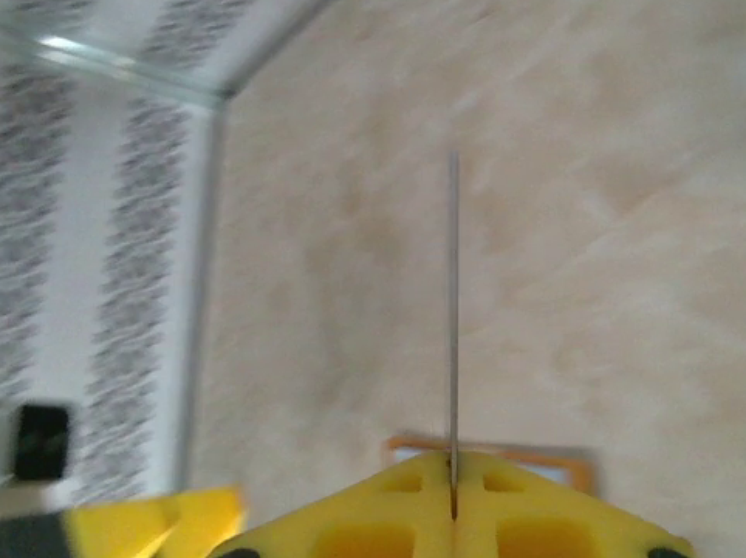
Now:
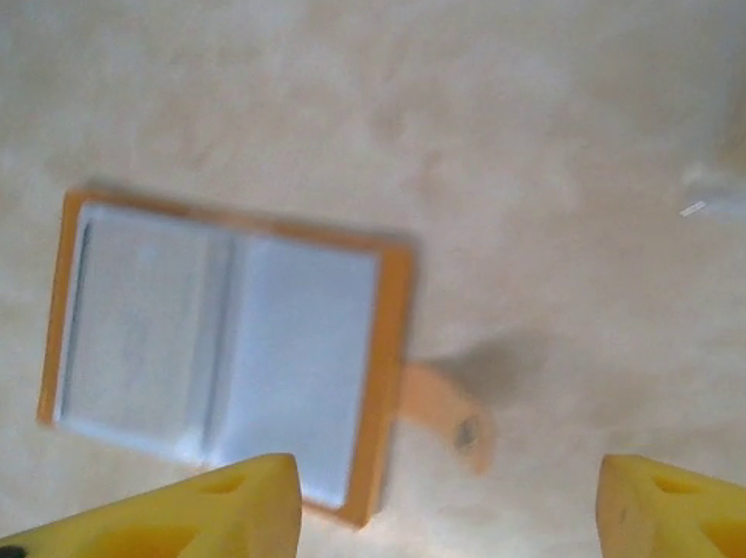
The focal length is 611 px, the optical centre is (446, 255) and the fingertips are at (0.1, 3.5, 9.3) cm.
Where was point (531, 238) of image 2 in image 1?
[680, 443]
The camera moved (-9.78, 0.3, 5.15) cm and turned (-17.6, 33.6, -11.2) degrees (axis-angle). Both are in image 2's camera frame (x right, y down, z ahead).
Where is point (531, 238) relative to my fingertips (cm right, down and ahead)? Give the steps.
Match in image 1: (680, 443)
Lens distortion: small
Corrected for the turn = (680, 443) rotated by (17.6, -33.6, 11.2) degrees = (286, 247)
Disparity in x = 286 - 531 = -245 px
Pixels from centre = 286 - 446 = -160 px
Depth = (focal length * move right - pixels from centre * move ahead) / disparity = (611 * (-9.78) - (-160) * 5.15) / (-245) = (-5975.58 - (-824)) / (-245) = -5151.58 / (-245) = 21.0 cm
Right of the camera = (x - centre x) * depth / focal length = (531 - 446) * 21.0 / 611 = 2.9 cm
Down from the camera = (y - centre y) * depth / focal length = (238 - 255) * 21.0 / 611 = -0.6 cm
From the fingertips = (right, down, depth) - fingertips = (2.9, -0.6, 21.0) - (0.1, 3.5, 9.3) = (2.8, -4.1, 11.7) cm
Is that point where the fingertips would close? no
